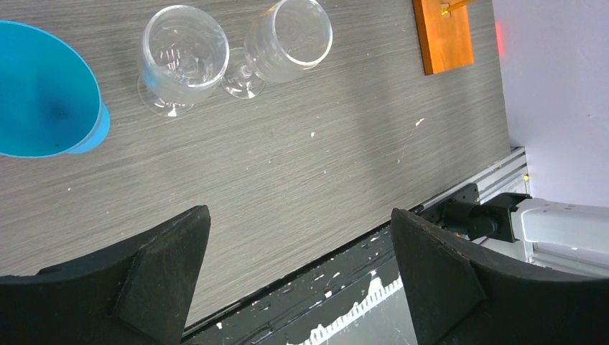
The blue cup @ x=44, y=86 lies ahead of the gripper tips, along the gripper axis, by 145 millimetres.
For alignment with the blue cup @ x=44, y=86, the direction of travel is left.
